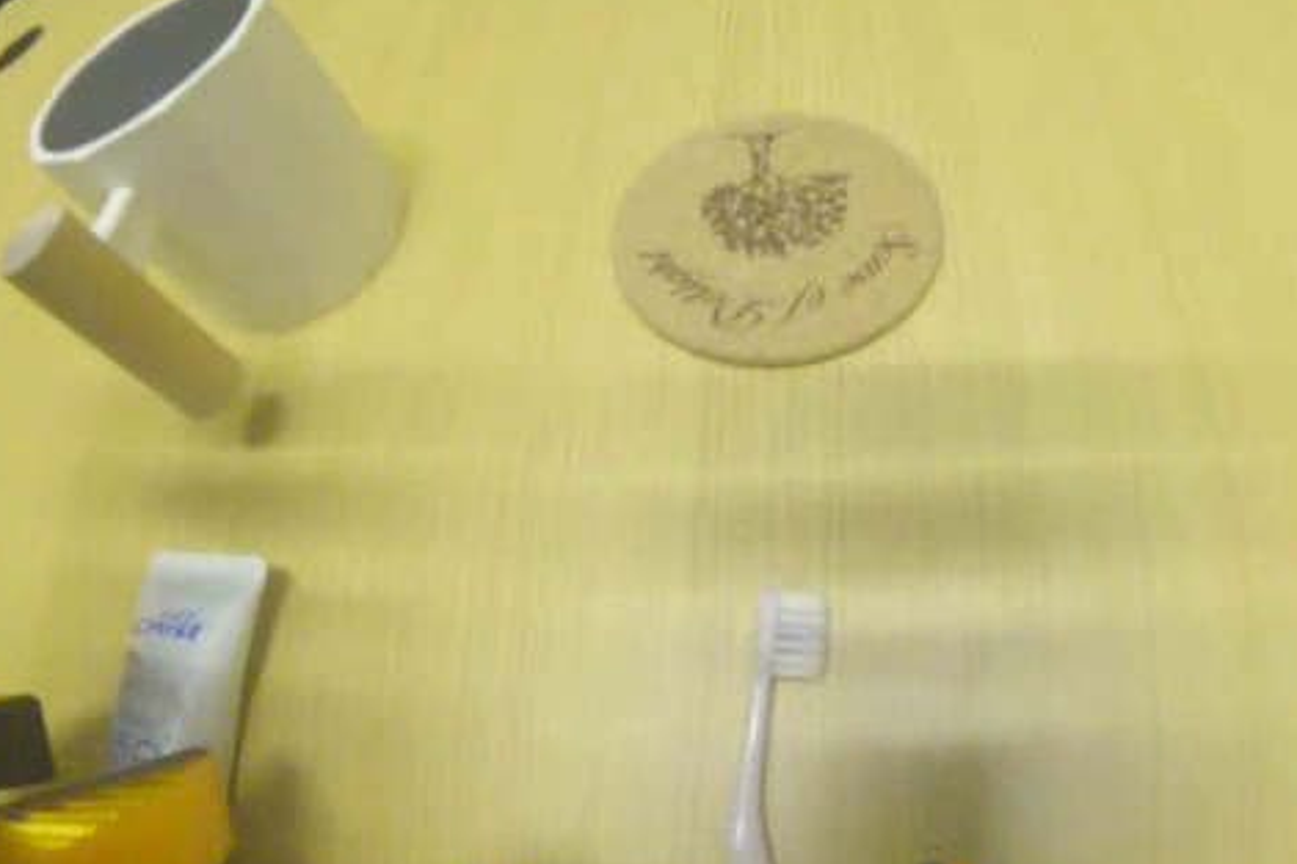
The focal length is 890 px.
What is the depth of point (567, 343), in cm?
24.7
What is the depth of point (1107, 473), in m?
0.212
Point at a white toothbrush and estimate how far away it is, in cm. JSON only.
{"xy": [793, 608], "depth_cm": 20.9}
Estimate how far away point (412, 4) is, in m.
0.324
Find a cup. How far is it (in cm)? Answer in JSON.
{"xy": [205, 147], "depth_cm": 18.7}
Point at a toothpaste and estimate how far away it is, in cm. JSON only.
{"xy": [180, 691], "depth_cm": 20.4}
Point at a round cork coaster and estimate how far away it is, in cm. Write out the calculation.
Pixel: (782, 230)
Endpoints: (614, 238), (945, 238)
Span in the image = 945 − 614 = 331 px
True span ≈ 9.8 cm
Distance = focal length × true span / span in the image = 890 × 9.8 / 331 = 26.4 cm
